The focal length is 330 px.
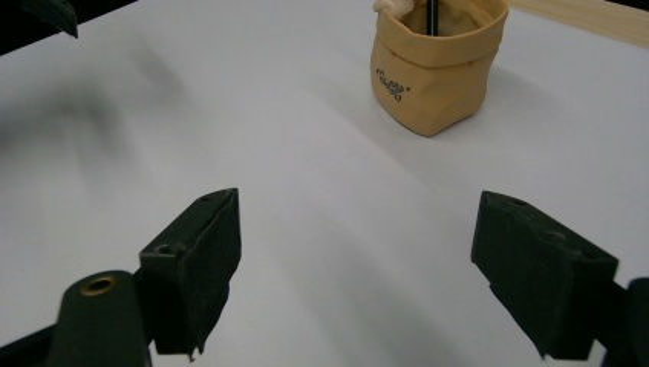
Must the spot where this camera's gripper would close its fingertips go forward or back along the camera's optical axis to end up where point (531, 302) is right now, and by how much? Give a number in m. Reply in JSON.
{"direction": "back", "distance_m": 0.037}

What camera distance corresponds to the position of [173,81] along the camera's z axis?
33.3 centimetres

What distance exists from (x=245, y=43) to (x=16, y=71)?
298 millimetres

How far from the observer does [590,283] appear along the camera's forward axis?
0.065 m

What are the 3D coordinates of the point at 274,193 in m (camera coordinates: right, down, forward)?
(-0.033, 0.006, 0.228)

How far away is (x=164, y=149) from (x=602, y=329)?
0.941ft

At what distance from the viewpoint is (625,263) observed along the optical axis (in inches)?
6.54

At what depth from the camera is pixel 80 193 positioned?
261 mm

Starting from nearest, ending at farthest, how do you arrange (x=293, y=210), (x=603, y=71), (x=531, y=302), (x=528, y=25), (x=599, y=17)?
1. (x=531, y=302)
2. (x=293, y=210)
3. (x=603, y=71)
4. (x=528, y=25)
5. (x=599, y=17)

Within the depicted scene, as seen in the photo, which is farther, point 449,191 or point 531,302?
point 449,191

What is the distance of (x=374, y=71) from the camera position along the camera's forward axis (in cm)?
24.4

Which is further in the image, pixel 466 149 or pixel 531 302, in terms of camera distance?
pixel 466 149

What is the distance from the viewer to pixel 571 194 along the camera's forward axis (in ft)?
0.632

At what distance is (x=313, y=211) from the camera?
21.4 centimetres

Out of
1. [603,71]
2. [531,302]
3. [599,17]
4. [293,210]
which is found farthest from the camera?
[599,17]

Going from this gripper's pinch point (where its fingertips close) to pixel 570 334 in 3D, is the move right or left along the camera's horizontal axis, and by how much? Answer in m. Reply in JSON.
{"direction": "right", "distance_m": 0.042}

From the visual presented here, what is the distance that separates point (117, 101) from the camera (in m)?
0.329

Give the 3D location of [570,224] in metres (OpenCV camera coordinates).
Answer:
(0.137, 0.022, 0.182)

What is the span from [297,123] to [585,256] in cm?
22.2

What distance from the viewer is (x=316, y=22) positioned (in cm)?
35.6

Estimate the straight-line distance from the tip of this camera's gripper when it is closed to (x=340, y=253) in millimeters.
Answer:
88

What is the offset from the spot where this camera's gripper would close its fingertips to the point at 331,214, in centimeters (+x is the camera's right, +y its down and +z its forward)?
(-0.4, 1.1, 9.8)

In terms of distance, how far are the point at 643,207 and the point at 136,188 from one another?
1.073 ft

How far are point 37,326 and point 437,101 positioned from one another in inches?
11.09

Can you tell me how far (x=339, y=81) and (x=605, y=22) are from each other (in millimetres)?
271

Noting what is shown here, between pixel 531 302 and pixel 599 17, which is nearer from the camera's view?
pixel 531 302

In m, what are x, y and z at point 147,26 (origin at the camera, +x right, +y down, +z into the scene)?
(-0.223, -0.201, 0.419)
